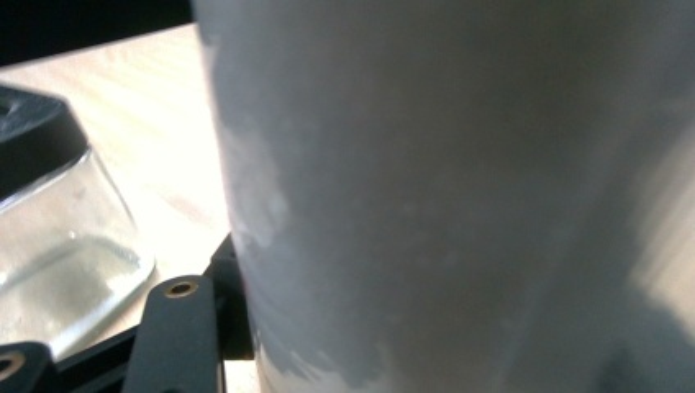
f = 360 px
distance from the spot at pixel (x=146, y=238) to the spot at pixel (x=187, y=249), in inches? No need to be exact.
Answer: 1 inch
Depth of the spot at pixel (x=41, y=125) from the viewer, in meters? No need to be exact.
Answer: 0.11 meters
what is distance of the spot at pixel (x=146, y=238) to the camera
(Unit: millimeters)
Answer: 186 millimeters
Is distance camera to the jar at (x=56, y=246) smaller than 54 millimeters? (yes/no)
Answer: no
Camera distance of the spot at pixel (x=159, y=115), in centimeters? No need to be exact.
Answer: 30 centimeters
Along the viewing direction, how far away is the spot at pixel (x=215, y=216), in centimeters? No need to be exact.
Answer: 19 centimeters
